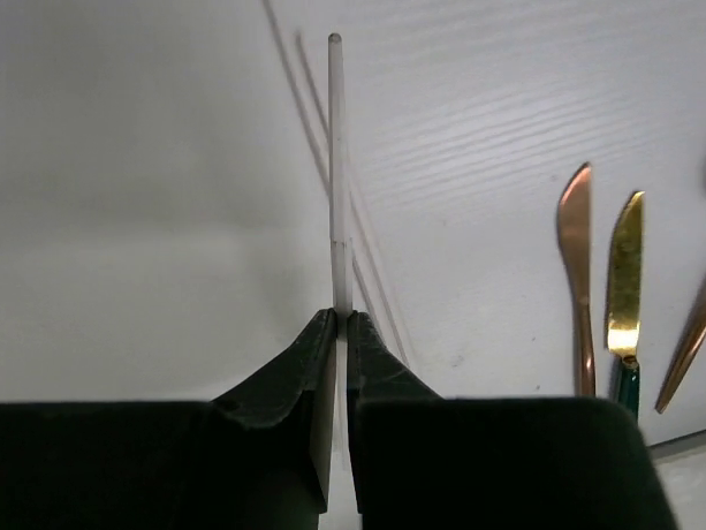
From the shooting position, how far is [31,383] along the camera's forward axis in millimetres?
199

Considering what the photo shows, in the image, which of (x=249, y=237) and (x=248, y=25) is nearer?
(x=248, y=25)

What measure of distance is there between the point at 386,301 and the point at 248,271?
0.064 m

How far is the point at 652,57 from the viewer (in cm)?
16.0

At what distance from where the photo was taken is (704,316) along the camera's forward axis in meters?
0.249

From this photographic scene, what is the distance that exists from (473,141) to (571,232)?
0.070 m

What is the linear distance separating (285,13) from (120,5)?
0.045 m

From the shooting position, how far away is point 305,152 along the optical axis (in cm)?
16.0

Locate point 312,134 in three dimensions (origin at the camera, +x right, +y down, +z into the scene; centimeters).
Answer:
(-1.4, -4.5, 15.7)

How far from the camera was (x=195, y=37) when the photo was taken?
13.4 cm

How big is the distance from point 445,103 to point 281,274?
9.2cm

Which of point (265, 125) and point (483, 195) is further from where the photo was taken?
point (483, 195)

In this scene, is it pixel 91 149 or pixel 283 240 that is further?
pixel 283 240

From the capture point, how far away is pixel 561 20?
14.8cm

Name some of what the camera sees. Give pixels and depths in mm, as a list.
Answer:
- thin pale chopstick (336, 163): 164 mm

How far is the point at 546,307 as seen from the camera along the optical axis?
228mm

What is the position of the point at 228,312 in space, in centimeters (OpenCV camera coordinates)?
(-5.4, 2.1, 19.5)

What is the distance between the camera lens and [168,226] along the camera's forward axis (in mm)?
168
